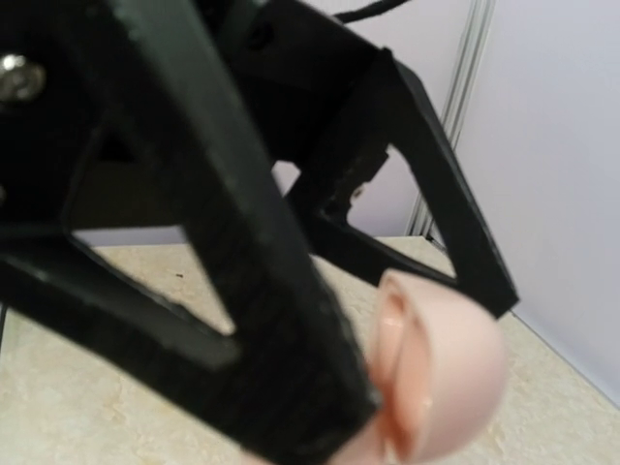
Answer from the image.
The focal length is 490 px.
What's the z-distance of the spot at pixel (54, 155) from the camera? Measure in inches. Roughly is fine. 3 inches
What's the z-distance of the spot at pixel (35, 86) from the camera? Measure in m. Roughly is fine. 0.06 metres
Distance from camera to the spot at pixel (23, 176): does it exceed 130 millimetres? no
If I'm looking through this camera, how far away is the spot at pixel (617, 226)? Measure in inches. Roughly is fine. 24 inches
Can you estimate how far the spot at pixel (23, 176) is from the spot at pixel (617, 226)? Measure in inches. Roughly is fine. 28 inches
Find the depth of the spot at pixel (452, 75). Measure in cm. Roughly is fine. 86 centimetres
